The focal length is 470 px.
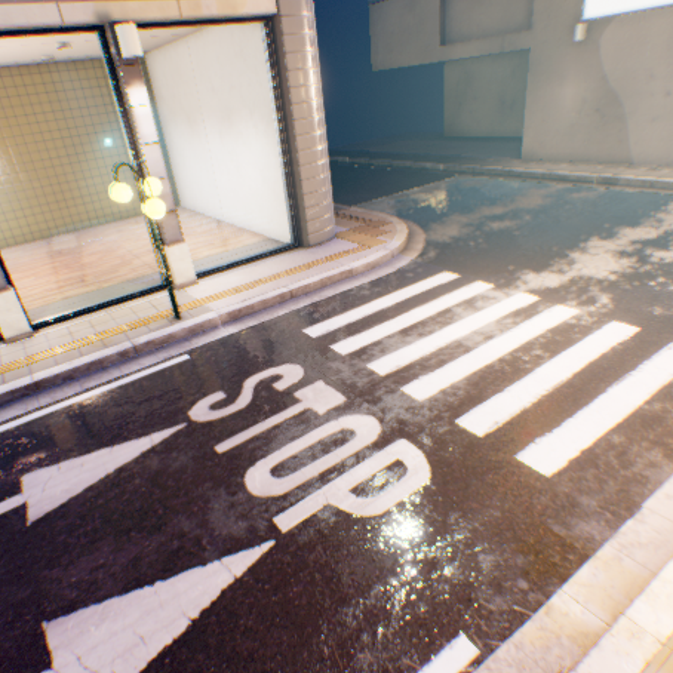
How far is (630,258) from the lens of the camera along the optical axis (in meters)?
8.53

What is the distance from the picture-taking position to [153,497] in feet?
14.7

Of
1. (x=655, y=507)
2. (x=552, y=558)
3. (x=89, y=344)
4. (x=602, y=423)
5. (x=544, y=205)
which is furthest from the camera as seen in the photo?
(x=544, y=205)

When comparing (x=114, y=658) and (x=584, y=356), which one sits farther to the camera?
(x=584, y=356)

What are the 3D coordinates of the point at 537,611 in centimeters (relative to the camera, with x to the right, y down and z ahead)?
(134, 185, 326)

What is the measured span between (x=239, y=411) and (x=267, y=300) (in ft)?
9.49

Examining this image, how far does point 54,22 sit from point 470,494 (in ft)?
26.3

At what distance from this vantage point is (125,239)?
12742 millimetres

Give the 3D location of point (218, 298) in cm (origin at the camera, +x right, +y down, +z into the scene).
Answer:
(-208, -66, 818)

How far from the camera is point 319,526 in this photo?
158 inches

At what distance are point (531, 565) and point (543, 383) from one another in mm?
2466

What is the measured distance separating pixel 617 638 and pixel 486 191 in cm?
1288

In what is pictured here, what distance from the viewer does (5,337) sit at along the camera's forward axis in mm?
7316

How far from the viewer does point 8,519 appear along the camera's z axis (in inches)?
172

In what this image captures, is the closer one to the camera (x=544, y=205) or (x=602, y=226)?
(x=602, y=226)

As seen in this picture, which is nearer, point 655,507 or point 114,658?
point 114,658

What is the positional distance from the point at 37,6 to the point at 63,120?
765 centimetres

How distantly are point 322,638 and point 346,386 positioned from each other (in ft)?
9.88

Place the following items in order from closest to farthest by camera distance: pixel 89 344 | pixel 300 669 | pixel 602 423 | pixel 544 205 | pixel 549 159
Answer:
1. pixel 300 669
2. pixel 602 423
3. pixel 89 344
4. pixel 544 205
5. pixel 549 159

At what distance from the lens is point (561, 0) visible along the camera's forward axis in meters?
14.0

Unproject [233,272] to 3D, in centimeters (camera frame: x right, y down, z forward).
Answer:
(-208, -129, 939)

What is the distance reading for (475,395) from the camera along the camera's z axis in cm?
546

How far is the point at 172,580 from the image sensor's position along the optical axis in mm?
3669
